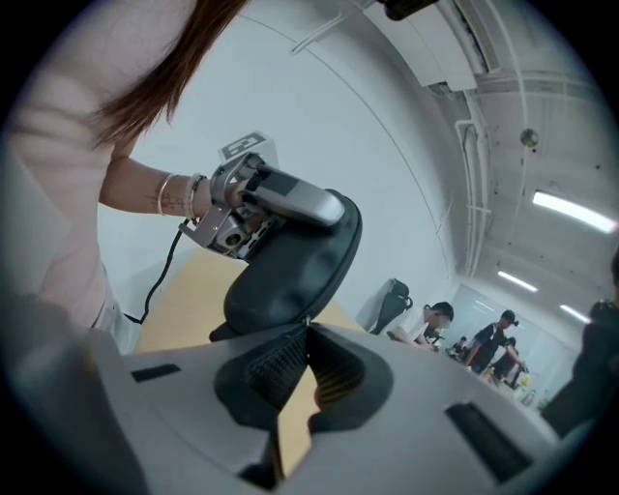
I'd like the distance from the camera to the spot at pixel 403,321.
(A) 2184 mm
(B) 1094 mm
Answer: (B)
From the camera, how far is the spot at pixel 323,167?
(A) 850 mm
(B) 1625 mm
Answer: (A)
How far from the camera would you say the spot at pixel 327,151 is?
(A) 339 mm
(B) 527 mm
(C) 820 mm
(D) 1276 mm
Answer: (C)
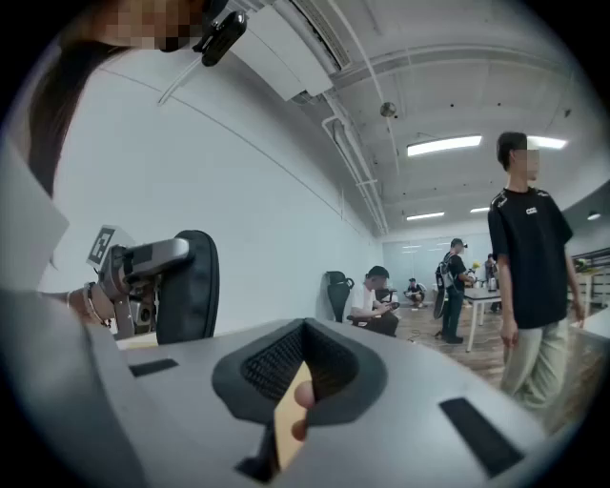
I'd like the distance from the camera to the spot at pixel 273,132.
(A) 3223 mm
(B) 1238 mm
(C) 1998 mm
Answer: (B)
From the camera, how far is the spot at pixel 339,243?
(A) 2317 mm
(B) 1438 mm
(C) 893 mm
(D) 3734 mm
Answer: (A)
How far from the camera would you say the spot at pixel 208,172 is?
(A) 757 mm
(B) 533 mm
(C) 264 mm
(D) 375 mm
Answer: (A)
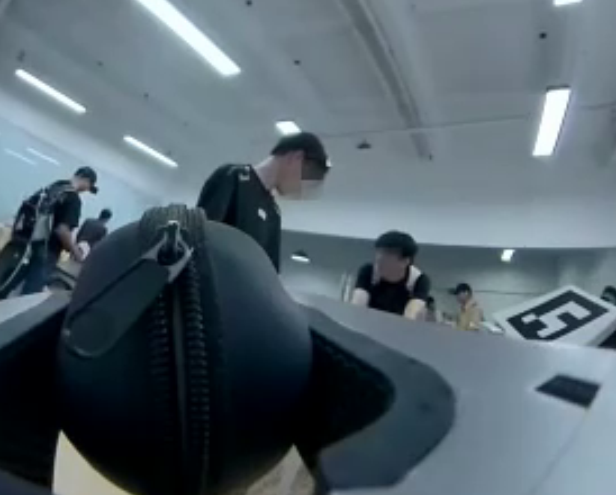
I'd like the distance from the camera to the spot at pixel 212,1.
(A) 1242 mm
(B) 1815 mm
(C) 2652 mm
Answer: (C)
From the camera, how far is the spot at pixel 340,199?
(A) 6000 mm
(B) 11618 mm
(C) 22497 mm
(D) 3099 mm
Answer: (A)
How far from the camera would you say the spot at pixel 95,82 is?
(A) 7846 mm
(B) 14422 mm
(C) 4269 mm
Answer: (C)
